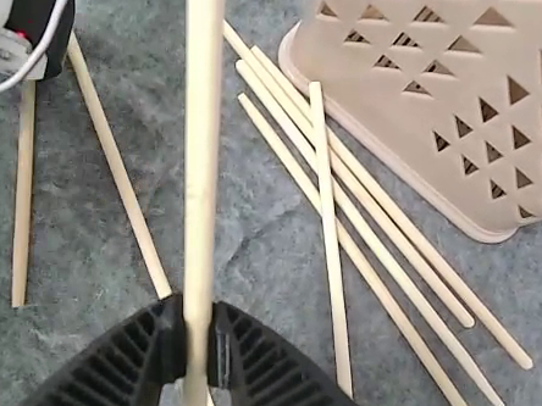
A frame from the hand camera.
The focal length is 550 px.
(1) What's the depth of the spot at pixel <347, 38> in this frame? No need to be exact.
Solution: 0.23 meters
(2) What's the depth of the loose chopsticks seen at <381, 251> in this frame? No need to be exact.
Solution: 0.25 meters
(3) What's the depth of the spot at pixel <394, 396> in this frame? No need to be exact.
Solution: 0.24 meters
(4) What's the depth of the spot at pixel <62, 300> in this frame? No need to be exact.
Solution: 0.21 meters
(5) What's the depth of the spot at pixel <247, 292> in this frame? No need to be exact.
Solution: 0.23 meters
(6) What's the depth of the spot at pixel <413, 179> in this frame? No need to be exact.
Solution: 0.26 meters
